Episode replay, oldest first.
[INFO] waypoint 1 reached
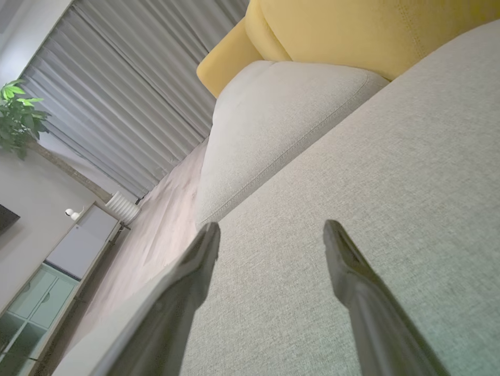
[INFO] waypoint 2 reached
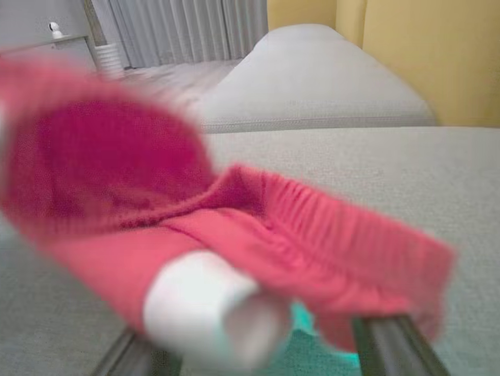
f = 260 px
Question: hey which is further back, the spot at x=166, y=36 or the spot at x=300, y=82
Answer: The spot at x=166, y=36

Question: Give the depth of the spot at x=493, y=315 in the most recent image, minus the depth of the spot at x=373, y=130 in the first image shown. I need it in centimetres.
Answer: -16 cm

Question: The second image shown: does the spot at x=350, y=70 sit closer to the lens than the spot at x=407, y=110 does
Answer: No

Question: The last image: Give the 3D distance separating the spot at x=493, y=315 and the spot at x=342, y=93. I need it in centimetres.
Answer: 52 cm

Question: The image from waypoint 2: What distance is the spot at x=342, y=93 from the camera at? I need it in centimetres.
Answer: 56 cm

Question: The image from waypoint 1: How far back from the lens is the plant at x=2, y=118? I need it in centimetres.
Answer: 267 cm

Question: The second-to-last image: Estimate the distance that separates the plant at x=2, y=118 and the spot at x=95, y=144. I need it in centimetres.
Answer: 113 cm

